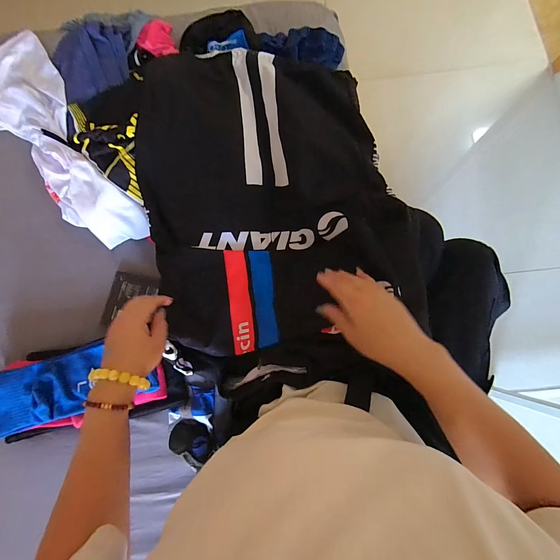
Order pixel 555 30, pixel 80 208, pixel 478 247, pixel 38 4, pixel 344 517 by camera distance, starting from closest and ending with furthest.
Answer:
1. pixel 344 517
2. pixel 478 247
3. pixel 80 208
4. pixel 555 30
5. pixel 38 4

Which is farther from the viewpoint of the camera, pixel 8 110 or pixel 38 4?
pixel 38 4

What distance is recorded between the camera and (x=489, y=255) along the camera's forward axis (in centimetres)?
49.0

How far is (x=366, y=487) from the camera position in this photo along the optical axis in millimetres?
205

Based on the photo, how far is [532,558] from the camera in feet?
0.575

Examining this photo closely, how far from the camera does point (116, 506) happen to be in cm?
32.3

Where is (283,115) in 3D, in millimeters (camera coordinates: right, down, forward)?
(6, -303, 530)

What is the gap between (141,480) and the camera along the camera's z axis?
49.2cm

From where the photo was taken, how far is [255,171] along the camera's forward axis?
0.529 m

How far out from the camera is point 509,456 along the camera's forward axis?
0.998 ft

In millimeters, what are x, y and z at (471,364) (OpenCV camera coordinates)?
(291, 128, 436)

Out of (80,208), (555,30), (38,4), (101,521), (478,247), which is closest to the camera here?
(101,521)

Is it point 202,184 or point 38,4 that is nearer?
point 202,184

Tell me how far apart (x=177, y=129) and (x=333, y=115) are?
28.6 centimetres

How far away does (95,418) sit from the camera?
326mm

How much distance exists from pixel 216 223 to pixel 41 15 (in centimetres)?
177.7

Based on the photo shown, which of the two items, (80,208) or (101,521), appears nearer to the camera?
(101,521)

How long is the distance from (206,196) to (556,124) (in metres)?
1.332

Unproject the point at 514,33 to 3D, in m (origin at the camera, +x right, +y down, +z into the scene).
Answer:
(0.930, -0.977, 1.139)

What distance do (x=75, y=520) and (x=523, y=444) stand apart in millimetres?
473

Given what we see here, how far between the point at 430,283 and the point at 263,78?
476mm

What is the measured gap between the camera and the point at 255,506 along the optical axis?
19.3 centimetres

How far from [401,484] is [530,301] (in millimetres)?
1267
